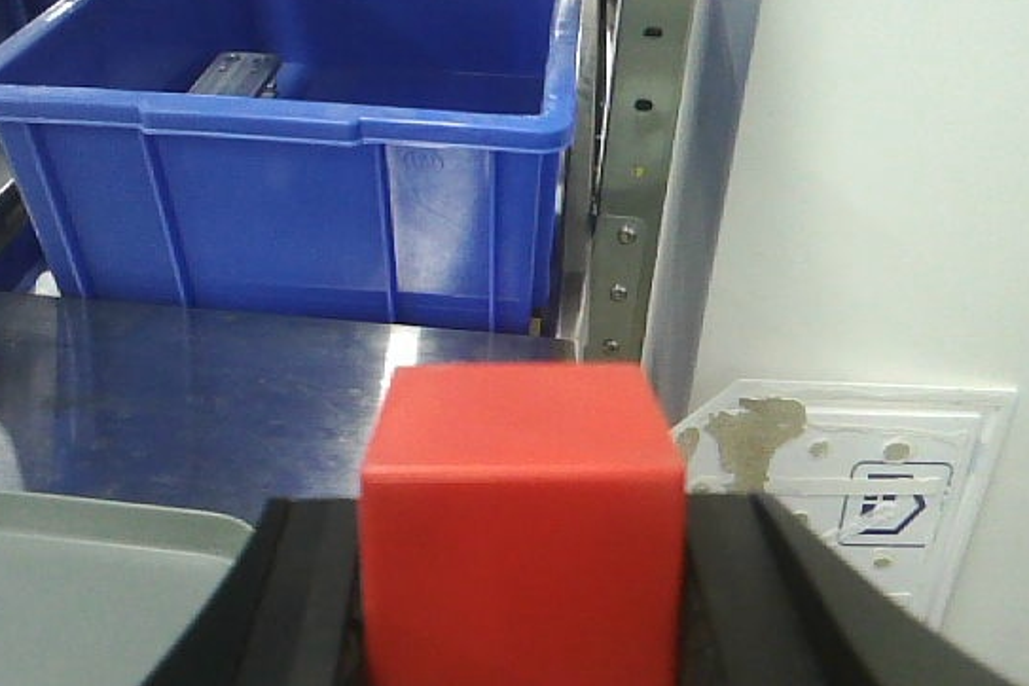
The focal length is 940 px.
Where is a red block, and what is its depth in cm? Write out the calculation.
Pixel: (522, 506)
Opposite edges: (362, 555), (683, 555)
Size in the image = 683 - 362 = 321 px
Real size ≈ 3.3 cm
Depth = focal length · real size / size in the image = 940 · 3.3 / 321 = 9.7 cm
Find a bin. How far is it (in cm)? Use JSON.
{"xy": [381, 194], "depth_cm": 54.3}
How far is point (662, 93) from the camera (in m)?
0.644
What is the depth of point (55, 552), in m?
0.400
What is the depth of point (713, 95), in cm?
78.6
